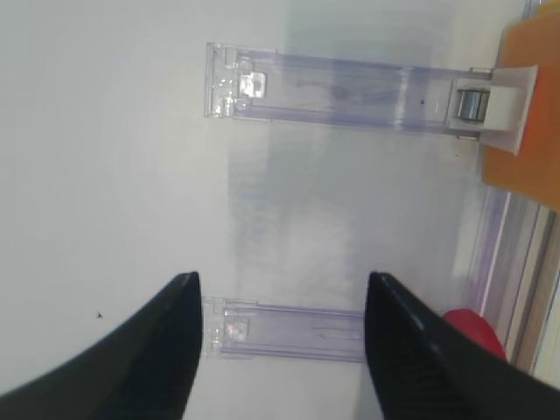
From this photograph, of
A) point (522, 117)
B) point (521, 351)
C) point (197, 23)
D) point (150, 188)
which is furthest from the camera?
point (521, 351)

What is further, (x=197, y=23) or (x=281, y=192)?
(x=281, y=192)

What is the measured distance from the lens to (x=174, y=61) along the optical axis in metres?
0.232

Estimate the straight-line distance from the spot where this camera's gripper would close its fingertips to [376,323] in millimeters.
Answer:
27

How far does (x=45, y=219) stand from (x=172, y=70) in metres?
0.115

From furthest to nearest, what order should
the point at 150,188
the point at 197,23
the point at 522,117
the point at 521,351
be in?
the point at 521,351
the point at 150,188
the point at 197,23
the point at 522,117

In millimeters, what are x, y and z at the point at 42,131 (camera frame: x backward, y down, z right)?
(-240, -33, -133)

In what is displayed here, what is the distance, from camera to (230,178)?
248mm

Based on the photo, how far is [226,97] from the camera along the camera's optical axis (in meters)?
0.237

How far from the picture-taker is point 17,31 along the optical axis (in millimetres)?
228

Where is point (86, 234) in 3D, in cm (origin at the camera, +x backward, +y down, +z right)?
(-25.5, 2.6, -11.5)

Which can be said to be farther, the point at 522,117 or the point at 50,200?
the point at 50,200

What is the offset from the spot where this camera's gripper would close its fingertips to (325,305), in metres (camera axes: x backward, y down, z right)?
(-0.146, 0.044, 0.027)

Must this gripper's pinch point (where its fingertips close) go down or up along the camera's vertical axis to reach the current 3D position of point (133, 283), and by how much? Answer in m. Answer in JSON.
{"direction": "down", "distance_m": 0.029}

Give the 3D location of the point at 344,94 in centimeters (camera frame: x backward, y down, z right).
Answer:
(-23.7, -5.3, 3.5)

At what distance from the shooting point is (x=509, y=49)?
0.726 ft

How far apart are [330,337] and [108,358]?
21.7 cm

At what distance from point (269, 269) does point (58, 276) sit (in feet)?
0.420

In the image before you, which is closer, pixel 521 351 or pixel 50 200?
pixel 50 200

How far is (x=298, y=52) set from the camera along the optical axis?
0.758 ft

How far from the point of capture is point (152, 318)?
89 mm

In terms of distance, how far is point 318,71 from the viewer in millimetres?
234

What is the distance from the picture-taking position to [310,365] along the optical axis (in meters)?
0.278

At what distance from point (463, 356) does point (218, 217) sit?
7.48 inches

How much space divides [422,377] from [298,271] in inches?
7.21

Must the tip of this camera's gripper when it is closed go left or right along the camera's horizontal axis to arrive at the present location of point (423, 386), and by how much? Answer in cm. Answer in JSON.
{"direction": "right", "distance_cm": 2.5}

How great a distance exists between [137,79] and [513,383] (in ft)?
0.726
